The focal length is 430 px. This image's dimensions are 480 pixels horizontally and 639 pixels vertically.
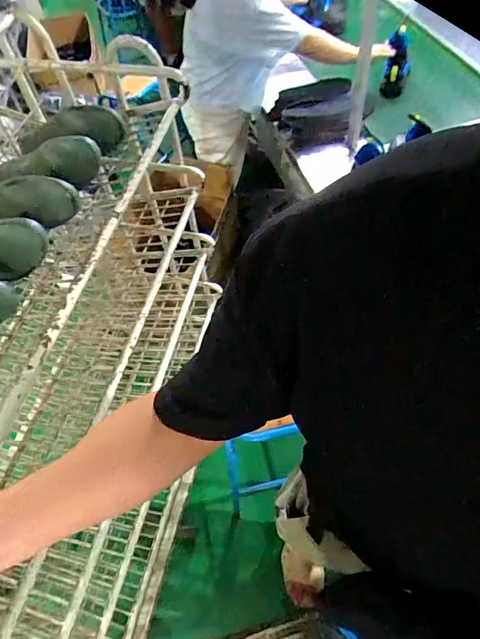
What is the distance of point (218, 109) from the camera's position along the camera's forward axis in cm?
147.6

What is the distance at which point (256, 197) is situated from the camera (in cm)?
167.2

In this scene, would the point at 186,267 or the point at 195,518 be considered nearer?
the point at 186,267

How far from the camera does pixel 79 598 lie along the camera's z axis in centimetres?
74.6

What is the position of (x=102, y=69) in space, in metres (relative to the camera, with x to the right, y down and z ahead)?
(-0.250, -0.455, 0.773)

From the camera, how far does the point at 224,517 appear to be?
4.649 feet

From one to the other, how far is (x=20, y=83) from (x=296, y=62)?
0.924 m

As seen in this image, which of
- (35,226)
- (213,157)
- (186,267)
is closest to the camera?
(35,226)

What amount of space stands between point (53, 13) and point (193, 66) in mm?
1502

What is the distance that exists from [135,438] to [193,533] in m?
1.130

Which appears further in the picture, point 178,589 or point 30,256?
point 178,589

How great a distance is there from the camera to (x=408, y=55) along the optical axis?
1439mm

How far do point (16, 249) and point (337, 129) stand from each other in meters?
1.058

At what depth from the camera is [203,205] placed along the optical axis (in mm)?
1815

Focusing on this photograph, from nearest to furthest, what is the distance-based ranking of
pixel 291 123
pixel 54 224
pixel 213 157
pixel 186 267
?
1. pixel 54 224
2. pixel 186 267
3. pixel 291 123
4. pixel 213 157

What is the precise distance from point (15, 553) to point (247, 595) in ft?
3.874

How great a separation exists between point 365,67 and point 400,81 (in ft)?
1.243

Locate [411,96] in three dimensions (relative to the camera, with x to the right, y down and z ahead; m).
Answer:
(0.605, -0.787, 1.500)

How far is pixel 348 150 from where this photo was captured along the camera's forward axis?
1370 mm

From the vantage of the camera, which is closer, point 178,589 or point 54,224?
point 54,224

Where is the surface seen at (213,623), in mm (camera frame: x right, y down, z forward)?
(-82, 926, 1296)

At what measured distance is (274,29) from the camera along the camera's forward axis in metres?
1.232

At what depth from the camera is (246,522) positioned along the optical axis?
1.414 meters
